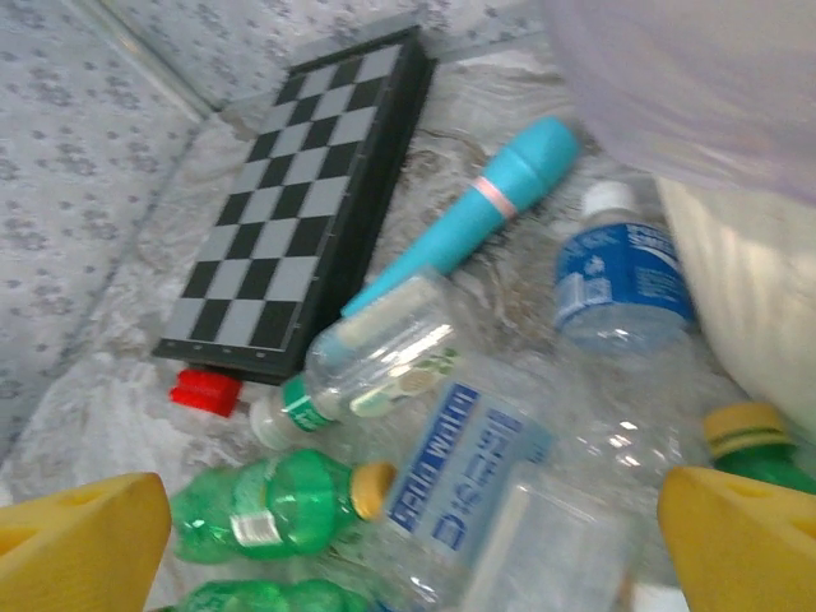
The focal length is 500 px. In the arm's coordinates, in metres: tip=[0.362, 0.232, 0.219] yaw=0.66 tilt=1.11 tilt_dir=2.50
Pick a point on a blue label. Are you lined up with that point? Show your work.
Blue label: at (472, 472)
Spot straight below the gripper: (592, 570)
Offset right in the picture ~ -0.045 m
Offset up in the picture ~ 0.044 m
Picture right, in the arm's axes = (cos(yaw), sin(yaw)) = (cos(0.66), sin(0.66)) = (0.790, 0.613)
Picture up, in the arm's axes = (-sin(yaw), cos(yaw)) = (-0.613, 0.790)
Move = offset right * picture right + offset up * picture up = -0.045 * (0.790, 0.613) + 0.044 * (-0.613, 0.790) = (-0.063, 0.007) m
Target = tip + move = (0.362, 0.232) + (-0.063, 0.007) = (0.299, 0.239) m
Distance to move = sqrt((-0.063)**2 + 0.007**2) = 0.063 m
Lined up (within 0.02 m)? 0.063 >= 0.02, so no
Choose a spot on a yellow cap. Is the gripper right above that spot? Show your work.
Yellow cap: at (371, 490)
Spot straight below the gripper: (592, 570)
Offset right in the picture ~ -0.112 m
Offset up in the picture ~ 0.049 m
Picture right, in the arm's axes = (cos(yaw), sin(yaw)) = (cos(0.66), sin(0.66)) = (0.790, 0.613)
Picture up, in the arm's axes = (-sin(yaw), cos(yaw)) = (-0.613, 0.790)
Move = offset right * picture right + offset up * picture up = -0.112 * (0.790, 0.613) + 0.049 * (-0.613, 0.790) = (-0.119, -0.030) m
Target = tip + move = (0.362, 0.232) + (-0.119, -0.030) = (0.243, 0.202) m
Distance to move = sqrt((-0.119)**2 + (-0.030)**2) = 0.123 m
Lined up (within 0.02 m)? 0.123 >= 0.02, so no
